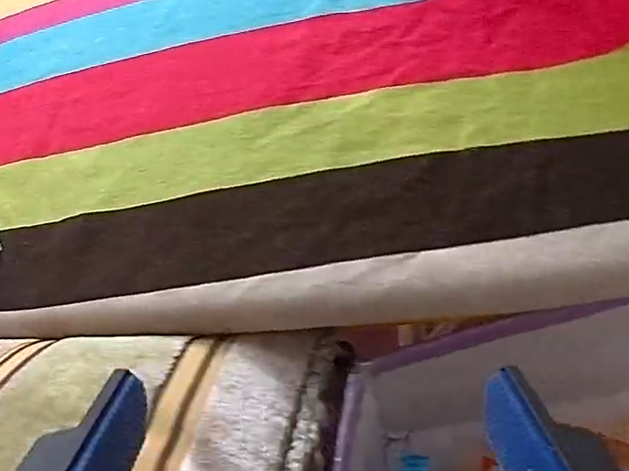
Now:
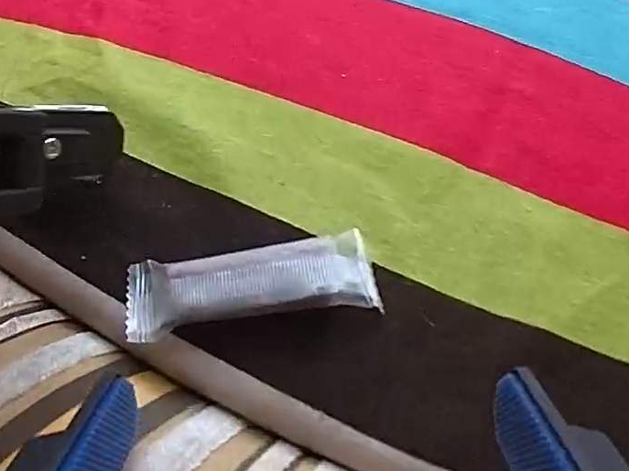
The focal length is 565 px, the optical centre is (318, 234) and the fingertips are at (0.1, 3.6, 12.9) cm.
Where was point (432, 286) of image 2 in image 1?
[25, 225]
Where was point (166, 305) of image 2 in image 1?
out of view
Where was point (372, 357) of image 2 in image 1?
out of view
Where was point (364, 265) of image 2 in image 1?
out of view
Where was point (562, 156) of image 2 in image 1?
[95, 120]
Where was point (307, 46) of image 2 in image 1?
out of view
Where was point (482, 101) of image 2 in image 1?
[49, 118]
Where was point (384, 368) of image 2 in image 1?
[5, 276]
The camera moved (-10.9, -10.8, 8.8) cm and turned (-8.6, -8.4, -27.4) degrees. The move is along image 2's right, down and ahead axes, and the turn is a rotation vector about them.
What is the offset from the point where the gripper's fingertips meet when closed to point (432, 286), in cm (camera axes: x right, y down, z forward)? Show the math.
In image 1: (25, 225)
Lens distortion: too large to triangulate
Depth by eye ≈ 15.8 cm
Right of the camera = (x - centre x) · depth / focal length = (432 - 318) · 15.8 / 565 = 3.2 cm
Down from the camera = (y - centre y) · depth / focal length = (286 - 234) · 15.8 / 565 = 1.5 cm
From the fingertips = (right, down, depth) - fingertips = (3.2, 1.5, 15.8) - (0.1, 3.6, 12.9) = (3.1, -2.1, 2.9) cm
If I closed now, would that point be between the fingertips? no
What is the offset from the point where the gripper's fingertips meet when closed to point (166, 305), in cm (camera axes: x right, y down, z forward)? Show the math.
In image 1: out of view, so can't triangulate
Depth by eye ≈ 14.8 cm
Right of the camera = (x - centre x) · depth / focal length = (166 - 318) · 14.8 / 565 = -4.0 cm
Down from the camera = (y - centre y) · depth / focal length = (305 - 234) · 14.8 / 565 = 1.9 cm
From the fingertips = (right, down, depth) - fingertips = (-4.0, 1.9, 14.8) - (0.1, 3.6, 12.9) = (-4.1, -1.7, 1.9) cm
If I closed now, would that point be between the fingertips? no
